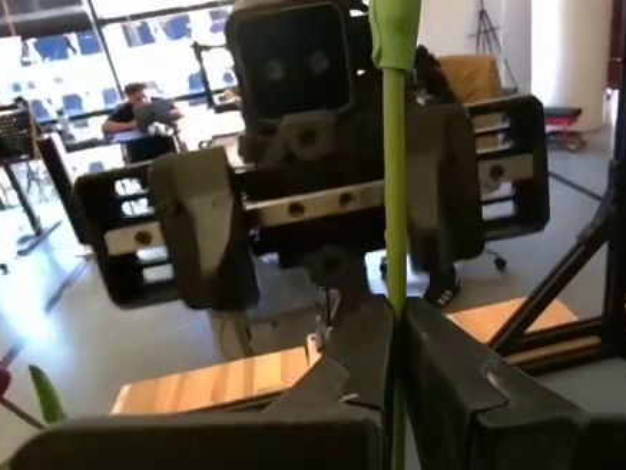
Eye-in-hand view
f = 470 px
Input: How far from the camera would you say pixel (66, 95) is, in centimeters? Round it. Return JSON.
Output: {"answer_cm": 416}
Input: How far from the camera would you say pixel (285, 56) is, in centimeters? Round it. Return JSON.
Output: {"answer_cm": 18}
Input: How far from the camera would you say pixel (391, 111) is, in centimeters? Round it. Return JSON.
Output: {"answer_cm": 9}
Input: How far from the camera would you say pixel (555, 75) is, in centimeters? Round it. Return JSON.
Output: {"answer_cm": 393}
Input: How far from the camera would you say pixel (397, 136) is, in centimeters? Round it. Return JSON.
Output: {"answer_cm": 10}
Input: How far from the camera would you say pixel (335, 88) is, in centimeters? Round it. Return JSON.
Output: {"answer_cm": 19}
